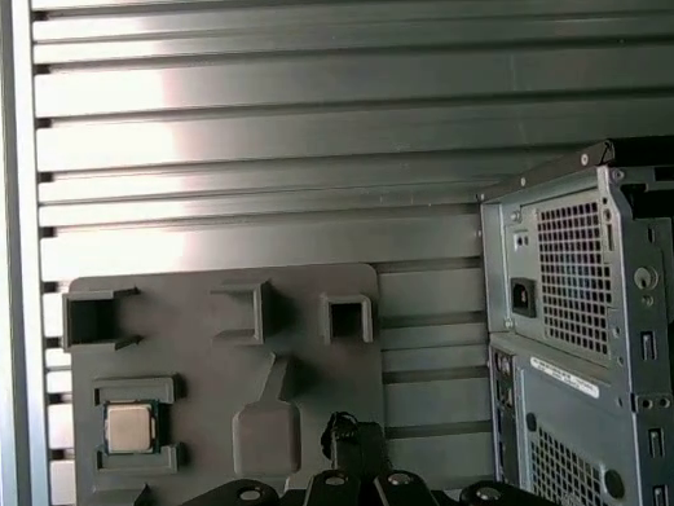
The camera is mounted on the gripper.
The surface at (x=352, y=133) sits 14.7 in from the camera.
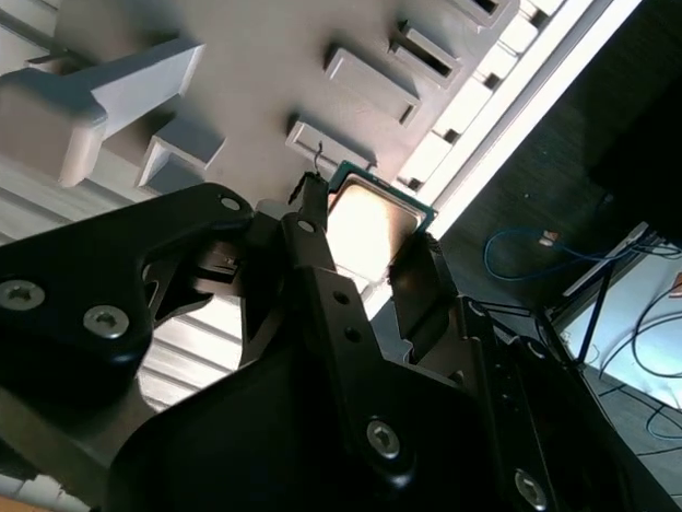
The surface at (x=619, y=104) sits 43.0 in from the camera.
